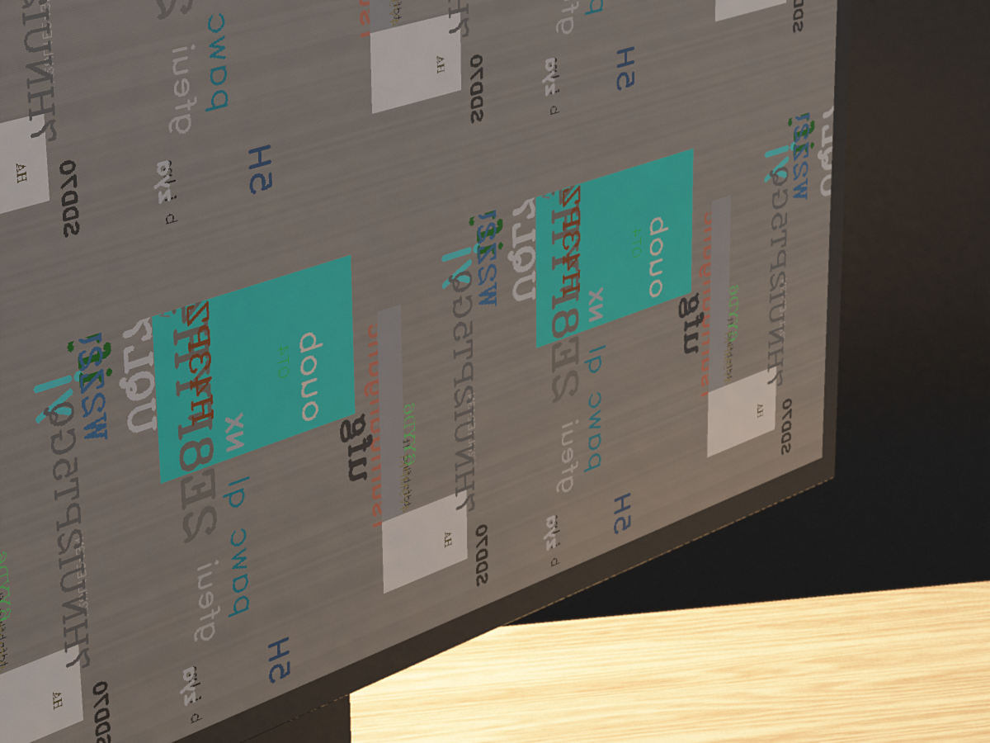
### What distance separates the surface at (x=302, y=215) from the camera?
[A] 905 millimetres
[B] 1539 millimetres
[A] 905 millimetres

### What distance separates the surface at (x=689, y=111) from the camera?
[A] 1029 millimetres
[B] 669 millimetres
[A] 1029 millimetres

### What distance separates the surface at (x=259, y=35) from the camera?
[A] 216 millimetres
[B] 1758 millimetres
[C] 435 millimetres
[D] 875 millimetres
[D] 875 millimetres

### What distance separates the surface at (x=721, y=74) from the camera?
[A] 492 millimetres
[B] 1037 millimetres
[B] 1037 millimetres

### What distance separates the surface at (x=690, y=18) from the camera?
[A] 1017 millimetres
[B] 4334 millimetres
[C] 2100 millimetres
[A] 1017 millimetres

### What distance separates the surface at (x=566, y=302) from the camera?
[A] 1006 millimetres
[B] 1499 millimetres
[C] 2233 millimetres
[A] 1006 millimetres

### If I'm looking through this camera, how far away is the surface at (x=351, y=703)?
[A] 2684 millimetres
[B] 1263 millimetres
[B] 1263 millimetres

